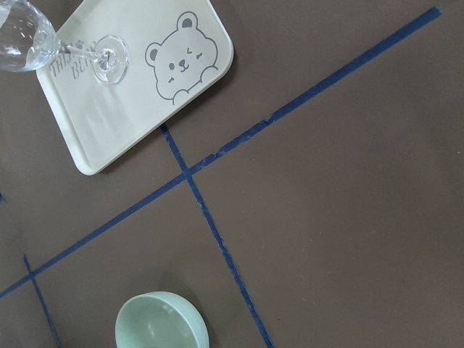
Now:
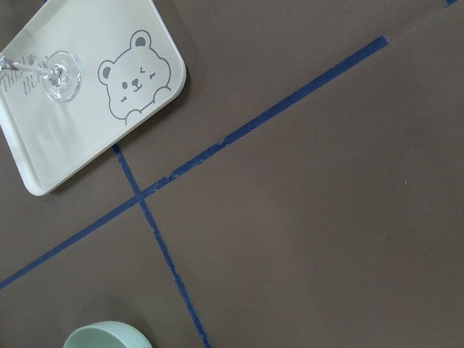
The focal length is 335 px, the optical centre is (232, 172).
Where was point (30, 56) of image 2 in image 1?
[78, 41]
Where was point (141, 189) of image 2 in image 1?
[188, 166]
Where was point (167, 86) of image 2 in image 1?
[214, 66]
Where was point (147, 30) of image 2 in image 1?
[194, 11]
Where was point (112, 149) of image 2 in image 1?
[159, 129]
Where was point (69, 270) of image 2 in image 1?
[119, 245]
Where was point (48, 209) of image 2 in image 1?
[98, 188]
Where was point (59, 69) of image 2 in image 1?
[107, 53]
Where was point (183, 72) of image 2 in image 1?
[230, 51]
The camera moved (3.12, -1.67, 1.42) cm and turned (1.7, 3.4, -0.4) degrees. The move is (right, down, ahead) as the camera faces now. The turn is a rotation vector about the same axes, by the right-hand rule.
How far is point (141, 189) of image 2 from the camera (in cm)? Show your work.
Same point in image 1: (188, 166)
Lens distortion: small
Corrected for the turn = (188, 166) rotated by (-1.7, -3.4, 0.4) degrees = (168, 176)
Parallax in x = 168 - 141 = 27 px
Pixels from centre = 168 - 232 = -64 px
Depth = (focal length * move right - pixels from centre * move ahead) / parallax = (335 * 3.12 - (-64) * 1.42) / 27 = (1045.2 - (-90.88)) / 27 = 1136.08 / 27 = 42.1 cm
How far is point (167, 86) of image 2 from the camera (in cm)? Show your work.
Same point in image 1: (214, 66)
Lens distortion: small
Corrected for the turn = (214, 66) rotated by (-1.7, -3.4, 0.4) degrees = (195, 76)
Parallax in x = 195 - 167 = 28 px
Pixels from centre = 195 - 232 = -37 px
Depth = (focal length * move right - pixels from centre * move ahead) / parallax = (335 * 3.12 - (-37) * 1.42) / 28 = (1045.2 - (-52.54)) / 28 = 1097.74 / 28 = 39.2 cm
